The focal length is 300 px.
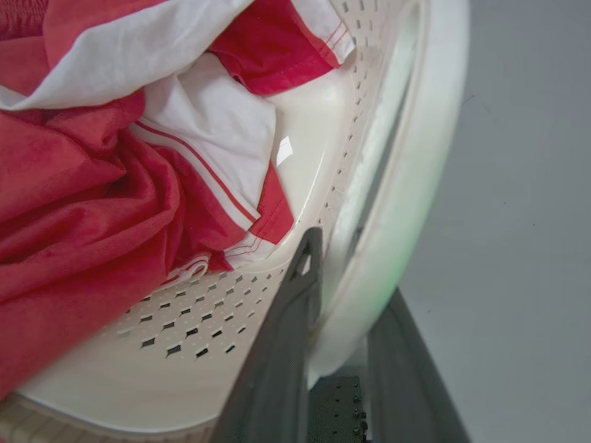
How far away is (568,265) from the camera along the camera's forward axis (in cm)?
32.7

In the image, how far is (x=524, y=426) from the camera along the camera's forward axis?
32.8 centimetres

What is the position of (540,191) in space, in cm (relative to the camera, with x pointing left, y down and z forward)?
(-29.6, -3.7, 33.2)

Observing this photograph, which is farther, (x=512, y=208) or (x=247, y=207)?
(x=512, y=208)

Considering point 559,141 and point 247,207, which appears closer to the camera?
point 247,207

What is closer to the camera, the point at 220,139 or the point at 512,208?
the point at 220,139

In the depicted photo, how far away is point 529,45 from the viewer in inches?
13.61

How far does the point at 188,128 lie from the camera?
220mm

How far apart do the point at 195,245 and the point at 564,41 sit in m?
0.495

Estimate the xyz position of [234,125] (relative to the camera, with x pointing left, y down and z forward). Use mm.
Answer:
(44, -71, 230)

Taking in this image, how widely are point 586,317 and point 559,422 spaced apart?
133 millimetres

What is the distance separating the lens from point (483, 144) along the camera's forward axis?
0.337m

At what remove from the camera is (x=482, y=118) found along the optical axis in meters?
0.345

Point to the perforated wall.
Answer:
(197, 327)

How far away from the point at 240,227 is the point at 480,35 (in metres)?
0.385

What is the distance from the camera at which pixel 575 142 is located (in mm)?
337

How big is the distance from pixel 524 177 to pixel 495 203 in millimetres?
51

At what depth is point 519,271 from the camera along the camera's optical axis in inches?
13.05
